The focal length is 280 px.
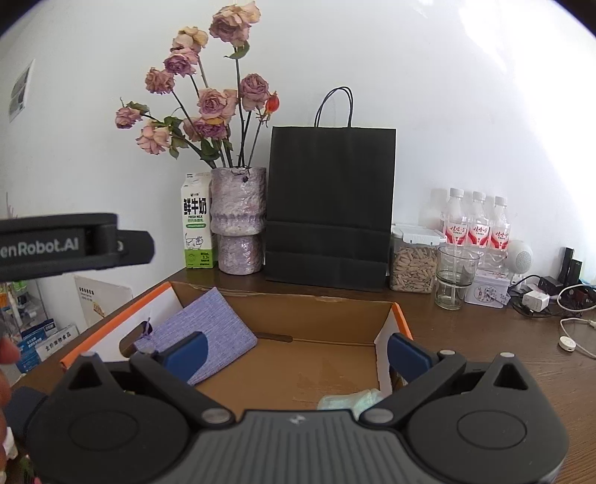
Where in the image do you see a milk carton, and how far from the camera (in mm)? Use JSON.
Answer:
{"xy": [196, 223], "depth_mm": 631}

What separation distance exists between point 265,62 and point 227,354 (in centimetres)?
67.2

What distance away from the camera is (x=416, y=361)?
0.320 ft

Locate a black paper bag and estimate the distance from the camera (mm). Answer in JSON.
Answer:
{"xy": [330, 207], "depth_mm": 539}

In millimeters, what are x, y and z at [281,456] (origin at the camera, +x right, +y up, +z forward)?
(-3, -35, 43)

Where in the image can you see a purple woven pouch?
[209, 335]

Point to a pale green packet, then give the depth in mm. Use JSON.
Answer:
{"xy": [354, 400], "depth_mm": 206}

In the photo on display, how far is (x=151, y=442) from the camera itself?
4.2 centimetres

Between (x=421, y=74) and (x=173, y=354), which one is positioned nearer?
(x=173, y=354)

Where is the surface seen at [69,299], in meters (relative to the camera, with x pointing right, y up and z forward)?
(-1.169, -0.156, 1.050)

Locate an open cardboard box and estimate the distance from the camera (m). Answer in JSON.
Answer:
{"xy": [320, 324], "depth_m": 0.375}

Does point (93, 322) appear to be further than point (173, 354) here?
Yes

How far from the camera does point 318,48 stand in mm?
519

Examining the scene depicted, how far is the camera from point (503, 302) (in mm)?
465

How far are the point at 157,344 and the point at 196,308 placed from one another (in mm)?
76

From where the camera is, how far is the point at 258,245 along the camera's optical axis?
2.104ft

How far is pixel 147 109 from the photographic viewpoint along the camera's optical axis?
498 mm

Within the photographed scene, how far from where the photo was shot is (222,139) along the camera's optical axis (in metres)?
0.495

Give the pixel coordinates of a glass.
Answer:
(455, 277)

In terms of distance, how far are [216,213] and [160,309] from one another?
0.295 metres

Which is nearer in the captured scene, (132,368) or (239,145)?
(132,368)

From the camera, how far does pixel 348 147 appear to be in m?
0.499

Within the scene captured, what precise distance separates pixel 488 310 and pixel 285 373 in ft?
1.429
